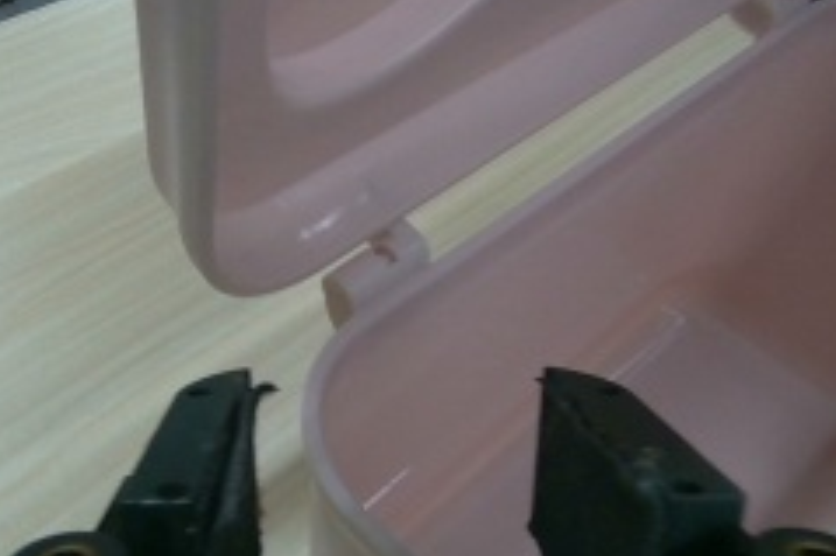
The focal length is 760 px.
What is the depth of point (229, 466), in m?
0.084
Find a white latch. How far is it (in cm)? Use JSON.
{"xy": [393, 257], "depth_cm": 13.9}
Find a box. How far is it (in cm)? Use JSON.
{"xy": [799, 260], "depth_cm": 26.5}
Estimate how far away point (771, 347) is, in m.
0.290
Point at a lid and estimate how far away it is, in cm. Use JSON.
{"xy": [351, 71], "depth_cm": 12.0}
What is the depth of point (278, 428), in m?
0.266
